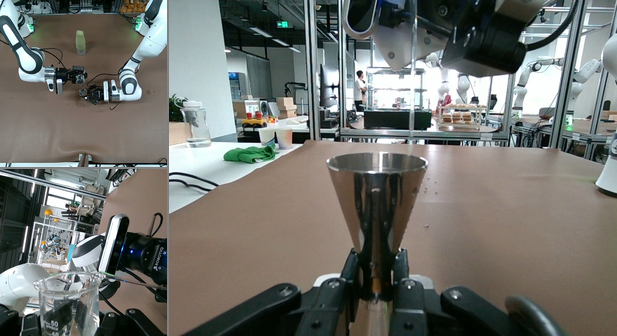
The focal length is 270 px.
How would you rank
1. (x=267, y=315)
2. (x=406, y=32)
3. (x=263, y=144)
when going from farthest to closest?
(x=263, y=144) > (x=406, y=32) > (x=267, y=315)

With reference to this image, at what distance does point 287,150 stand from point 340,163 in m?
1.132

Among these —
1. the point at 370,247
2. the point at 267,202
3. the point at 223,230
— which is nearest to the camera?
the point at 370,247

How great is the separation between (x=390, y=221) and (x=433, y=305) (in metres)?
0.039

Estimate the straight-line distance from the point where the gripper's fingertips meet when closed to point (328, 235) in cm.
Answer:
29.4

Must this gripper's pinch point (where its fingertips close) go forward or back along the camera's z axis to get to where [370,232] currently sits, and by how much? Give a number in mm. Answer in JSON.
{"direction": "back", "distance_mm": 45}

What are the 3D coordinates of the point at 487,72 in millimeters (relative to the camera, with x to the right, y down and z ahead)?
(85, -91, 249)

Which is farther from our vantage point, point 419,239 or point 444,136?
point 444,136

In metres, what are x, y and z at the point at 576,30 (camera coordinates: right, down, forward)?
(0.796, -0.616, 1.179)

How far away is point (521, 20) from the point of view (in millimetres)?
217

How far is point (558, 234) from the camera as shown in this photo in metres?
0.462

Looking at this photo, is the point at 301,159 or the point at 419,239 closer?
the point at 419,239

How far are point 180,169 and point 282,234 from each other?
0.638m

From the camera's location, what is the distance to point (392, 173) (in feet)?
0.356

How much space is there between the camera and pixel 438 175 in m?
0.800

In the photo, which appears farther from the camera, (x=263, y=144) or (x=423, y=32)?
(x=263, y=144)

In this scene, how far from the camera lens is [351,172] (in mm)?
109

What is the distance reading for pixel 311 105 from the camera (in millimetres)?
1259

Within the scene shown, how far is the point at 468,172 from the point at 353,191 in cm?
77.0

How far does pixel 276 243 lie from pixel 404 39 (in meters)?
0.337

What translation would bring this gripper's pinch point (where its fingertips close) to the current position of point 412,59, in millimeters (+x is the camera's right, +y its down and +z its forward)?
(30, -188, 139)

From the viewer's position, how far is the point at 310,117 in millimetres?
1283

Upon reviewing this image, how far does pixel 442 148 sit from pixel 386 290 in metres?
1.122

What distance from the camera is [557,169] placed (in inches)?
35.42

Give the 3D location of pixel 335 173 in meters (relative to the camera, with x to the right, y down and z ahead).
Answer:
(-0.025, 0.001, 0.114)

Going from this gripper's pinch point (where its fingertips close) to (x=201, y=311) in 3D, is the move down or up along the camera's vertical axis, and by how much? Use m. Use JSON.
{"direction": "down", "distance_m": 0.083}

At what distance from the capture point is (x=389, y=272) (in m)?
0.134
